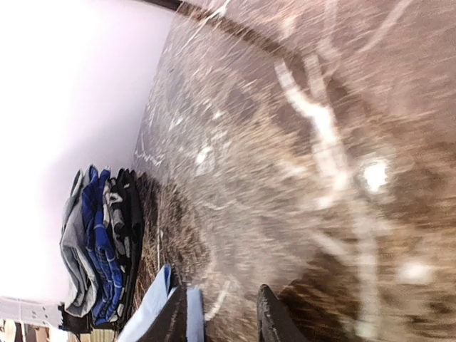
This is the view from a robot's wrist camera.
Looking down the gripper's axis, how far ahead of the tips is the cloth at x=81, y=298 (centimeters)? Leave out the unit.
14.2
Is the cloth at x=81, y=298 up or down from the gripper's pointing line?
down
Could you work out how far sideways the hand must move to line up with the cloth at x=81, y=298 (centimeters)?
left 24.0
